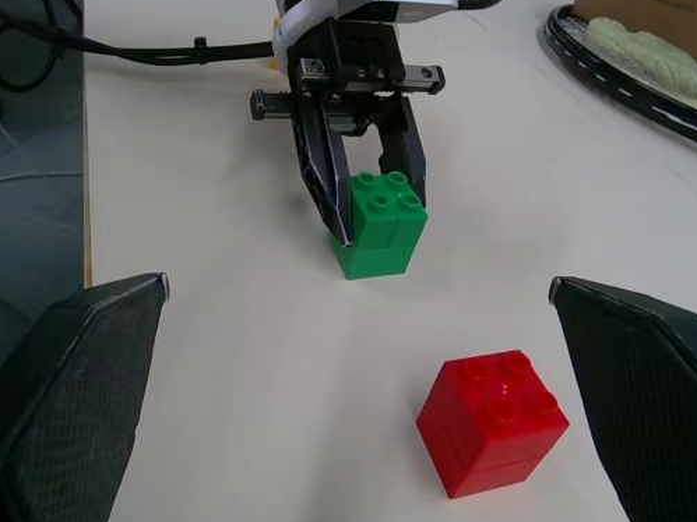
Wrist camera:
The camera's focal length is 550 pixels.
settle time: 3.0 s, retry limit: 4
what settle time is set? The settle time is set to 3.0 s.
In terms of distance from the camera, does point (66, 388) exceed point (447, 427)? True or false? False
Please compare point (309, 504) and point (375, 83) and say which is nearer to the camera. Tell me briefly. That would be point (309, 504).
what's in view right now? A white tabletop with red and green toy blocks, another black gripper, some black cables, and part of a black-rimmed object at the top right.
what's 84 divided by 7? 12
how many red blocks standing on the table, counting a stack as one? There is one red block on the table.
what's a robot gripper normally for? grasping and holding objects
